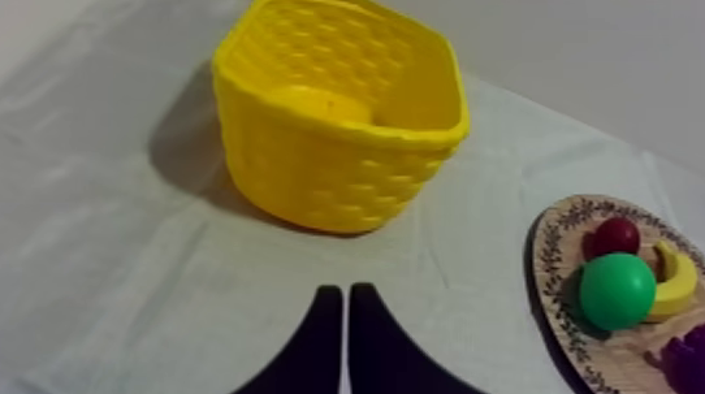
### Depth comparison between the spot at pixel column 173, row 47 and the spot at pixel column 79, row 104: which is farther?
the spot at pixel column 173, row 47

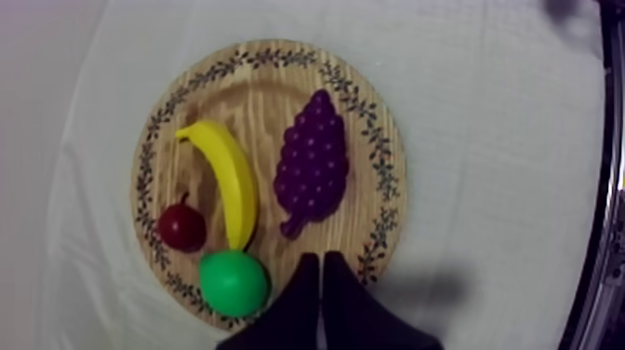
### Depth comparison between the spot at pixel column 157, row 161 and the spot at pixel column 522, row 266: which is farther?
the spot at pixel column 157, row 161

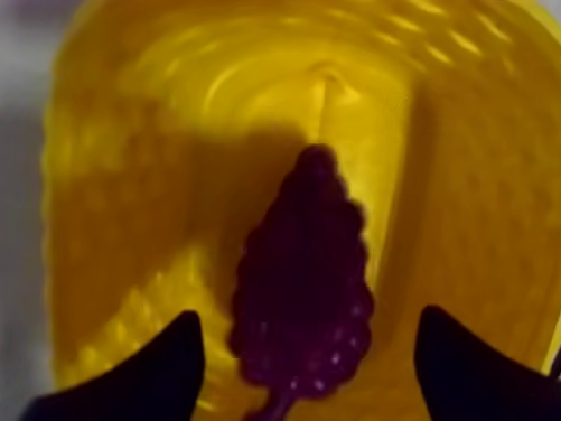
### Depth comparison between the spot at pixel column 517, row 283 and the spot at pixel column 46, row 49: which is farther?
the spot at pixel column 46, row 49

